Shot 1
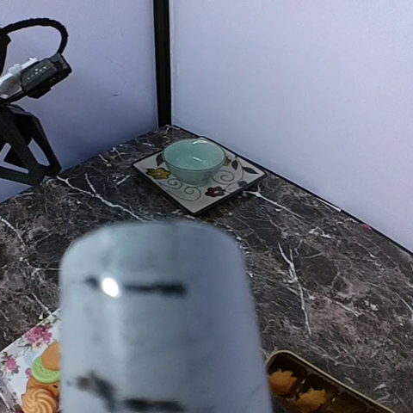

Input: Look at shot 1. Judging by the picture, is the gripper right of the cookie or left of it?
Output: Right
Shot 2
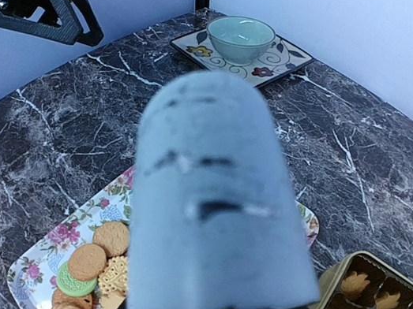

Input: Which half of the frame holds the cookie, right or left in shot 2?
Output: Left
